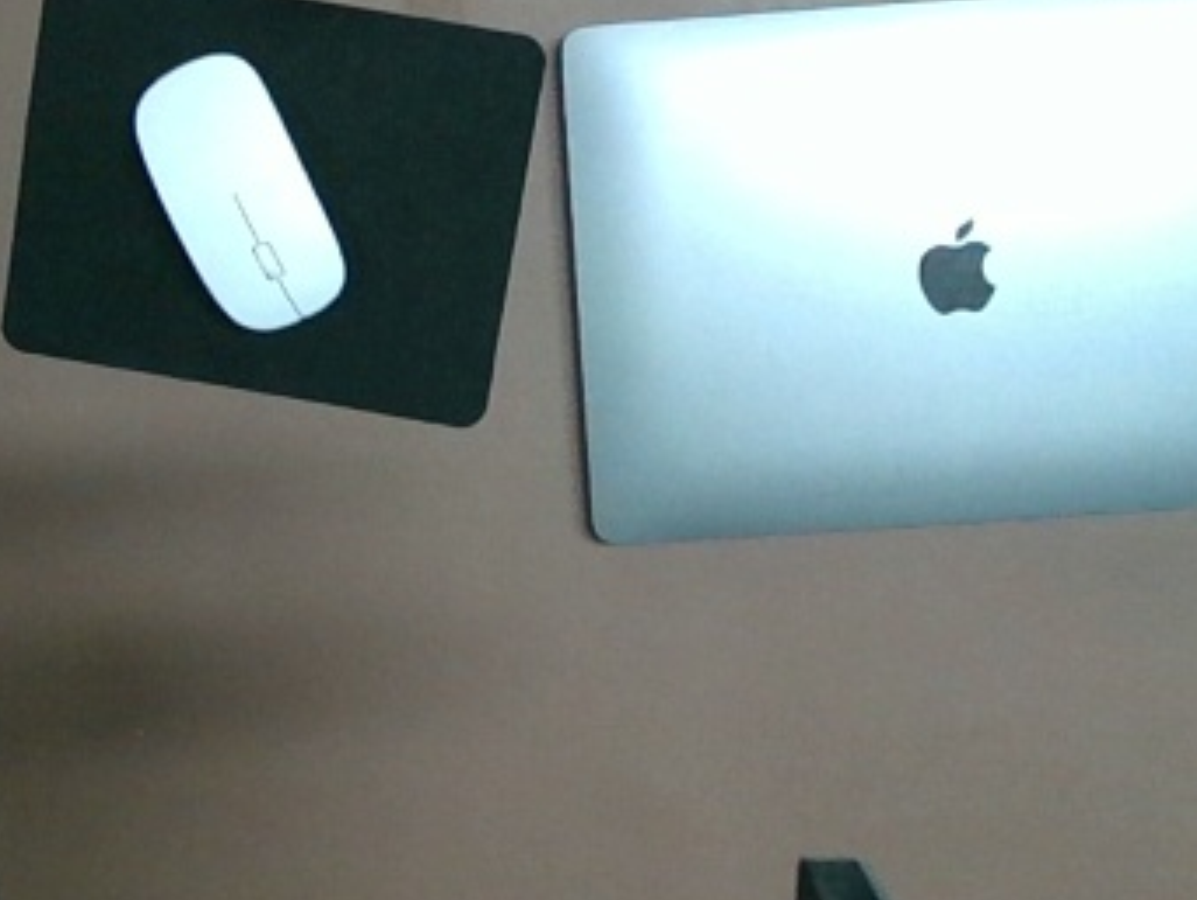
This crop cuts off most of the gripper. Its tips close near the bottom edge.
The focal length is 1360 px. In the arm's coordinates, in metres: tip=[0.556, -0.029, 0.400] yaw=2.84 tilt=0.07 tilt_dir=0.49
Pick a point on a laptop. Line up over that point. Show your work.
Laptop: at (943, 260)
Spot straight below the gripper: (514, 397)
Gap right in the picture ≈ 0.175 m
Gap up in the picture ≈ 0.053 m
Picture right, in the arm's axes = (cos(yaw), sin(yaw)) = (cos(2.84), sin(2.84)) = (-0.955, 0.297)
Picture up, in the arm's axes = (-sin(yaw), cos(yaw)) = (-0.297, -0.955)
Move = gap right × picture right + gap up × picture up = 0.175 × (-0.955, 0.297) + 0.053 × (-0.297, -0.955) = (-0.183, 0.001) m
Goal = tip + move = (0.556, -0.029) + (-0.183, 0.001) = (0.373, -0.028) m
Distance to move = √((-0.183)² + 0.001²) = 0.183 m
Lined up before moving (within 0.02 m)? 0.183 ≥ 0.02, so no
